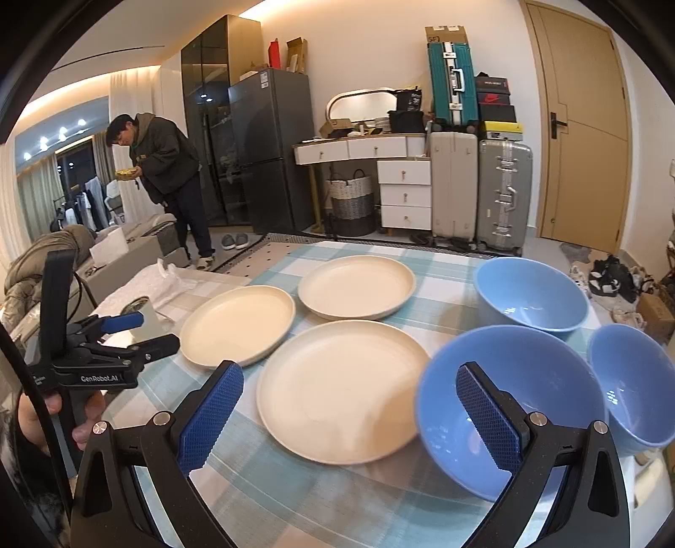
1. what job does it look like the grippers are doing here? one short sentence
Handheld grippers are being used to handle plates and bowls on a table, probably to stack or sort them.
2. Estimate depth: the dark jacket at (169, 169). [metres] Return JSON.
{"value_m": 1.48}
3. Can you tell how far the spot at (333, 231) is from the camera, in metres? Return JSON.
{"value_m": 2.23}
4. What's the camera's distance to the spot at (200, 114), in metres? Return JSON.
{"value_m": 2.08}
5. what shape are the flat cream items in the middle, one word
Round
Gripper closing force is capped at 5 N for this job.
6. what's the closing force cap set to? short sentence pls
The closing force is capped at 5 N.
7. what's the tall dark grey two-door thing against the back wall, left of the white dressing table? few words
A fridge-freezer
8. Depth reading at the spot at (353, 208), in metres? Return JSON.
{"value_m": 2.02}
